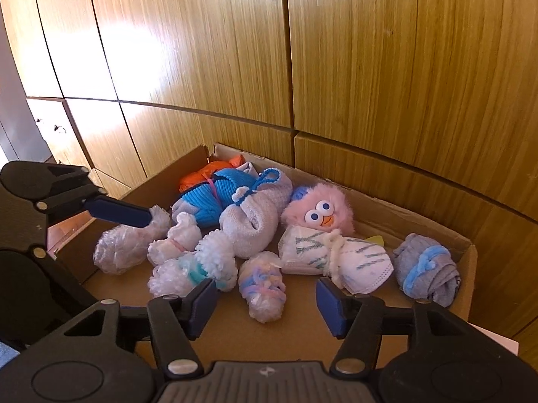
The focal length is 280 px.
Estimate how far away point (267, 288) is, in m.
0.186
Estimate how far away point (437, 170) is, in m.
0.174
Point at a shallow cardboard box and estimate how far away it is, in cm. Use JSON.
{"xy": [232, 336], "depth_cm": 18.0}
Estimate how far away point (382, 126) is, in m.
0.183
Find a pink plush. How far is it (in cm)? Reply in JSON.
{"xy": [323, 208], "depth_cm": 21.6}
